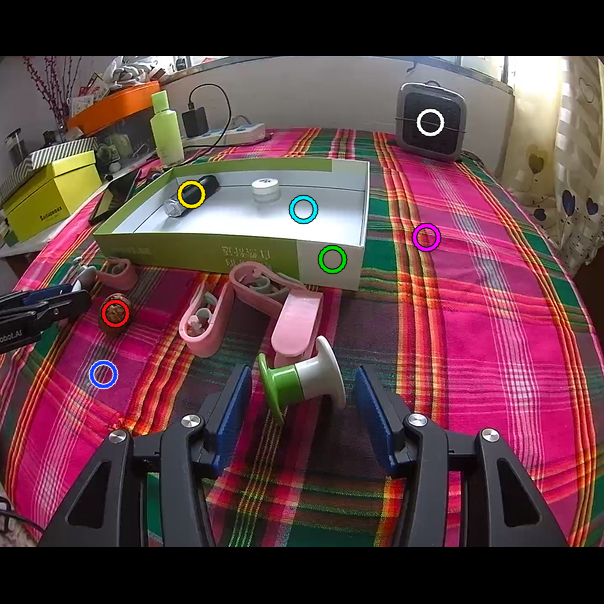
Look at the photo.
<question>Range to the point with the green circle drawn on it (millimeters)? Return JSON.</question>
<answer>{"answer_mm": 146}</answer>
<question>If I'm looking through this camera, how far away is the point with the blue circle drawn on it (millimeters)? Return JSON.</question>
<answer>{"answer_mm": 130}</answer>
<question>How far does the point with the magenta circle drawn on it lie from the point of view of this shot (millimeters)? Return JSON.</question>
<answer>{"answer_mm": 195}</answer>
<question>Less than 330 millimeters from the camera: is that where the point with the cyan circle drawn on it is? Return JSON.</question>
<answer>{"answer": true}</answer>
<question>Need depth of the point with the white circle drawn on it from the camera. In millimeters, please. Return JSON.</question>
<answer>{"answer_mm": 300}</answer>
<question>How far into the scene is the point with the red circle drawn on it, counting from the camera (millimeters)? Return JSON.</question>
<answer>{"answer_mm": 138}</answer>
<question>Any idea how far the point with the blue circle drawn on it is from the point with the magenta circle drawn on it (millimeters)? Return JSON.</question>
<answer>{"answer_mm": 267}</answer>
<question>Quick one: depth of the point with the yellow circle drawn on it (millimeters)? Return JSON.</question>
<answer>{"answer_mm": 242}</answer>
